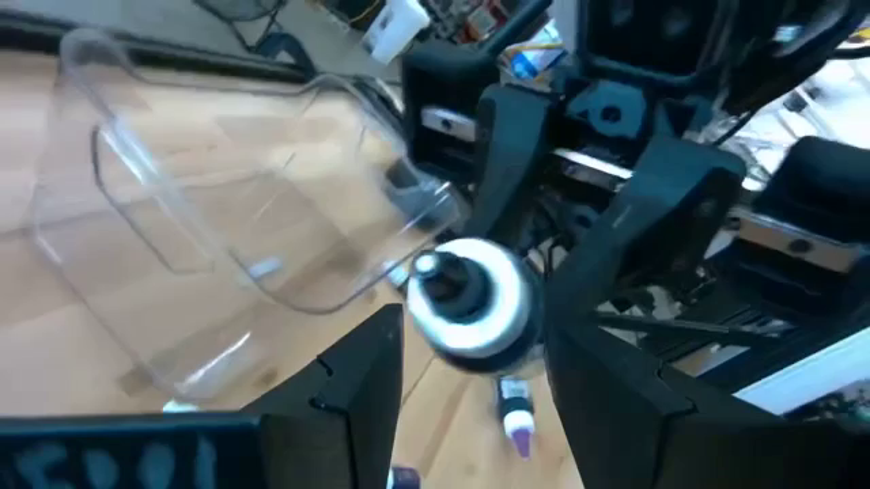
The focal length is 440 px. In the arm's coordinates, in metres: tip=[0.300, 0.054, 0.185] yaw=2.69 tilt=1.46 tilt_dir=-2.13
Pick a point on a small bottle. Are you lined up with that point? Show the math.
Small bottle: pixel (514, 393)
Spot straight below the gripper: (479, 325)
Error right in the image: about 0.228 m
Error up in the image: about 0.225 m (as if seen from straight overhead; perspective puts the point's pixel below the landing spot)
Image right, in the arm's axes = (cos(yaw), sin(yaw)) = (cos(2.69), sin(2.69)) = (-0.900, 0.436)
Image up, in the arm's axes = (-sin(yaw), cos(yaw)) = (-0.436, -0.900)
Move = error right * image right + error up * image up = 0.228 * (-0.900, 0.436) + 0.225 * (-0.436, -0.900) = (-0.303, -0.103) m
Target = tip + move = (0.300, 0.054) + (-0.303, -0.103) = (-0.003, -0.049) m
Length of the move = sqrt((-0.303)^2 + (-0.103)^2) = 0.320 m
Lined up (within 0.02 m)? 0.320 >= 0.02, so no
